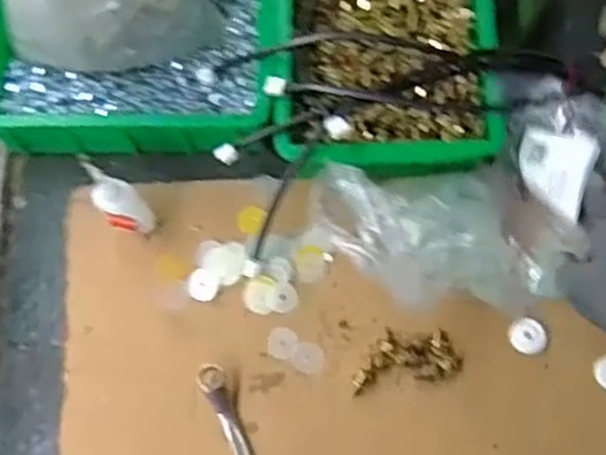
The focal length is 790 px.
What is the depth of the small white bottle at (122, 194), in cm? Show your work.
Opposite edges: (82, 159), (150, 234)
True size ≈ 7.9 cm
Size in pixels = √((150 − 82)² + (234 − 159)²) = 101 px
Distance = focal length × true size ÷ size in pixels = 790 × 7.9 ÷ 101 = 61.8 cm
